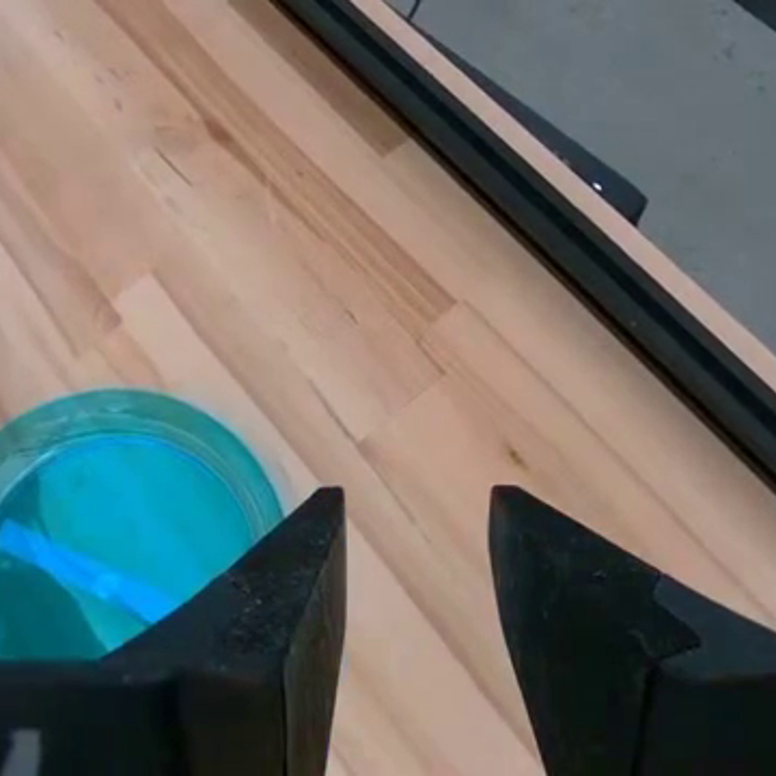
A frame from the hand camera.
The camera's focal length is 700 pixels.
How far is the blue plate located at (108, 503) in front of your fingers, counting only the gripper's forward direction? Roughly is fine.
It's 16 cm.
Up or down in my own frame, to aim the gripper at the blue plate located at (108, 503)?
It's down in the gripper's frame.
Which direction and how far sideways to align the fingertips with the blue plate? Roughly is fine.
About 11 cm left, I think.
